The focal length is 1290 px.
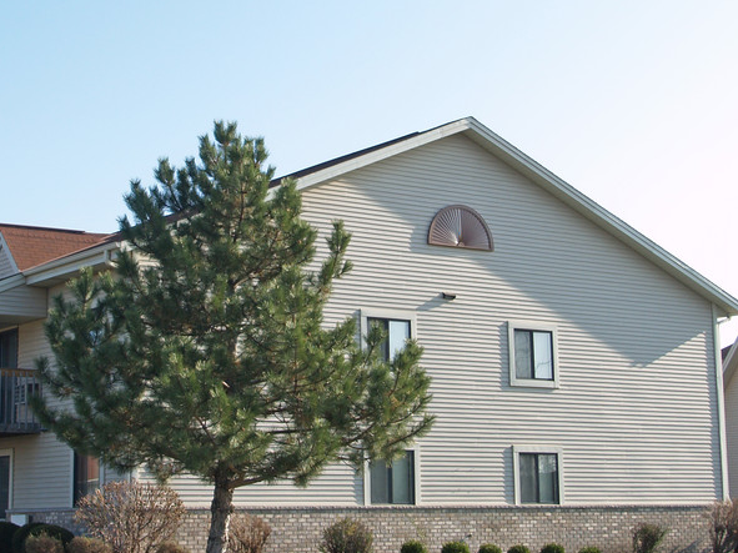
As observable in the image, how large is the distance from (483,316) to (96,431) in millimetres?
14276

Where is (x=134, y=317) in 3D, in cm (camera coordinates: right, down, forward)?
(-318, 56, 1736)

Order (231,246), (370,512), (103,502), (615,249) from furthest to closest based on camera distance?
(615,249)
(370,512)
(103,502)
(231,246)

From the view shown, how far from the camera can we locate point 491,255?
99.0 ft

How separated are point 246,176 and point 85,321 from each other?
2989mm

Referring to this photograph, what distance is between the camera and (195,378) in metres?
16.1

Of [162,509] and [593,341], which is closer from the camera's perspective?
[162,509]

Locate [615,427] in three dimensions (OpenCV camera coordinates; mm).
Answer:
(5893, 3634, 31372)

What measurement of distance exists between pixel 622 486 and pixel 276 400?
1617 centimetres

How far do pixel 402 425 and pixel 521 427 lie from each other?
1243 centimetres

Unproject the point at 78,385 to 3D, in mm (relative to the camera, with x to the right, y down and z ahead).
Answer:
(-4019, 1501, 17630)

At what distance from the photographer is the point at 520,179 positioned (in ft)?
102

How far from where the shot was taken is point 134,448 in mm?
17270

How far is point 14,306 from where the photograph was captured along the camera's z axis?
26.5 metres

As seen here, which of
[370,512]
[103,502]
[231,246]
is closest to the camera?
[231,246]

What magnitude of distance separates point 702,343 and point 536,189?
20.4 feet

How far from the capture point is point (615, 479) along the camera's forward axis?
1226 inches

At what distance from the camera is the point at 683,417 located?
107 feet

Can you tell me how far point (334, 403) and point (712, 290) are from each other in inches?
730

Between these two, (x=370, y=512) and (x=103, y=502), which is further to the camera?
(x=370, y=512)

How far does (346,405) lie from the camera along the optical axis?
1706 cm

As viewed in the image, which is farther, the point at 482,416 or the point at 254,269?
the point at 482,416

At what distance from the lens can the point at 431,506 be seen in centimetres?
2816
